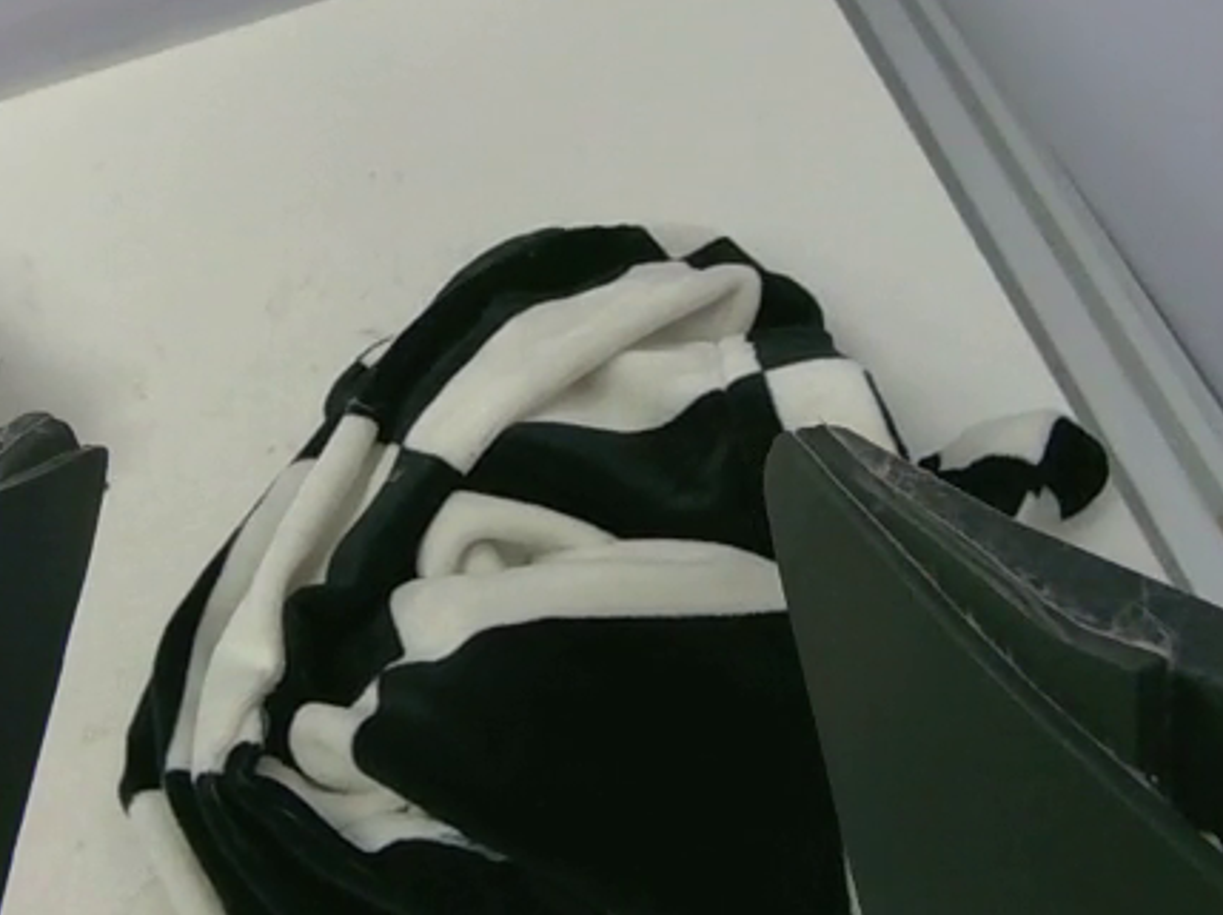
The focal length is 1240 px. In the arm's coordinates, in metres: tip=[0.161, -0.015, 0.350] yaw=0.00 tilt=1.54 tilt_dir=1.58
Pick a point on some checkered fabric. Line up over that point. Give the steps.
Checkered fabric: pixel (471, 759)
Going straight down, the gripper lands at: (672, 899)
Gap right in the image ≈ -0.054 m
Gap up in the image ≈ 0.038 m
Image right, in the arm's axes = (cos(yaw), sin(yaw)) = (cos(0.00), sin(0.00)) = (1.000, 0.000)
Image up, in the arm's axes = (-sin(yaw), cos(yaw)) = (0.000, 1.000)
Move = gap right * image right + gap up * image up = -0.054 * (1.000, 0.000) + 0.038 * (0.000, 1.000) = (-0.054, 0.038) m
Target = tip + move = (0.161, -0.015) + (-0.054, 0.038) = (0.107, 0.023) m
Distance to move = sqrt((-0.054)^2 + 0.038^2) = 0.066 m
Already lined up (within 0.02 m)? 0.066 >= 0.02, so no
